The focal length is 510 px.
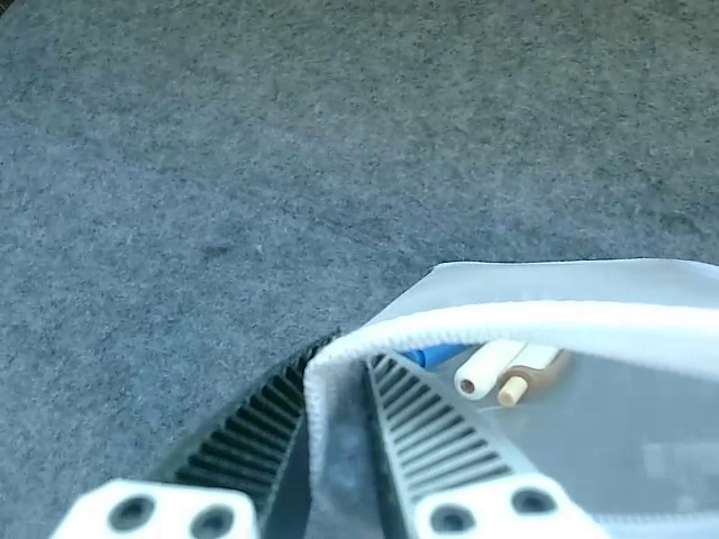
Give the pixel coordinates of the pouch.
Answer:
[561,321]

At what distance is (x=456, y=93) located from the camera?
0.329 metres

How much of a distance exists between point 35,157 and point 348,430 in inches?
12.47

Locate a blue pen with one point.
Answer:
(431, 357)

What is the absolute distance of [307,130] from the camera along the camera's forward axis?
32.3 centimetres

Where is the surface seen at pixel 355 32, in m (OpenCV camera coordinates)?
(-0.001, -0.161, 0.352)

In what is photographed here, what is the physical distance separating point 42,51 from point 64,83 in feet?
0.133

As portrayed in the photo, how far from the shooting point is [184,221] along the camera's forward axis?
0.993ft

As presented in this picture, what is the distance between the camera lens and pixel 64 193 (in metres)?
0.317

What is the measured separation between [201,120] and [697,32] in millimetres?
334

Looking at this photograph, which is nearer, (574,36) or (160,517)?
(160,517)

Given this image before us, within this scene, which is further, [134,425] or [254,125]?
[254,125]

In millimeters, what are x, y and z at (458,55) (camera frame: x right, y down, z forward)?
(68, -140, 341)

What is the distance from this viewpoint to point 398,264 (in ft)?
0.941

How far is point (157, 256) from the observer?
0.969 ft

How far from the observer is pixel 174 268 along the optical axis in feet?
0.958

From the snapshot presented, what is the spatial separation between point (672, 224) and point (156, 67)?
0.342 m

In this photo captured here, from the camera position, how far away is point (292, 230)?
297mm
